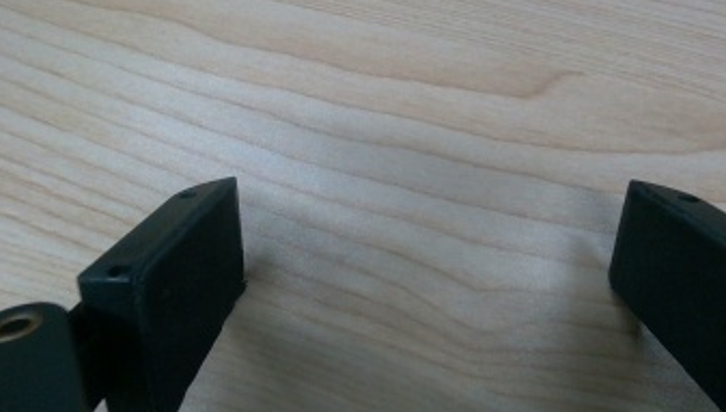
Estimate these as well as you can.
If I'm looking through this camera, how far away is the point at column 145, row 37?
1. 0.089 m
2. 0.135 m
2
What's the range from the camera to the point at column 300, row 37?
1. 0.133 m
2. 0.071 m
1
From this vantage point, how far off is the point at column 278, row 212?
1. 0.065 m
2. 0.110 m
2
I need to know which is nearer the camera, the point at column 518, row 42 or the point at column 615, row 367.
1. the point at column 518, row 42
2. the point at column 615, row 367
2
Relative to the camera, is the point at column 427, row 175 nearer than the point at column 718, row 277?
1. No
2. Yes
1
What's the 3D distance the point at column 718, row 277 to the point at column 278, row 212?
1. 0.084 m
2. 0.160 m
1
